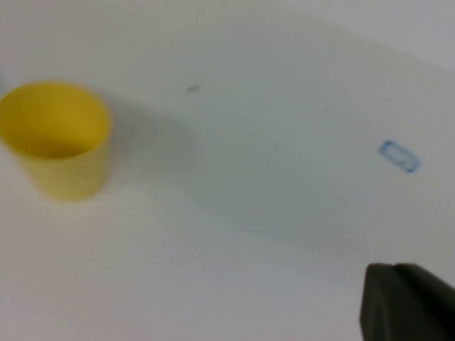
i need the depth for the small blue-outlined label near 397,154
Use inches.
18.3
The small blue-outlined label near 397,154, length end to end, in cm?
4.3
